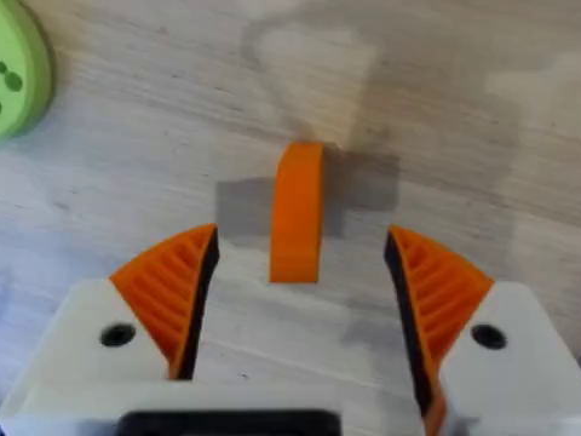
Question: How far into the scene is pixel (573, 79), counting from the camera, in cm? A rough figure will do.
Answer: approximately 22cm

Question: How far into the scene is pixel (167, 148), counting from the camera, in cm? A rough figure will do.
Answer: approximately 25cm

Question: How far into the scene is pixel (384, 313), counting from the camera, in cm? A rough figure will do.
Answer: approximately 29cm

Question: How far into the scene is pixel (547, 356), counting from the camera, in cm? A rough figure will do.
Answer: approximately 11cm

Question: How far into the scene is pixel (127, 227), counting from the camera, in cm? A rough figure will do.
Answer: approximately 28cm

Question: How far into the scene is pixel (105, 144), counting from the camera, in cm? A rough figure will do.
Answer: approximately 26cm

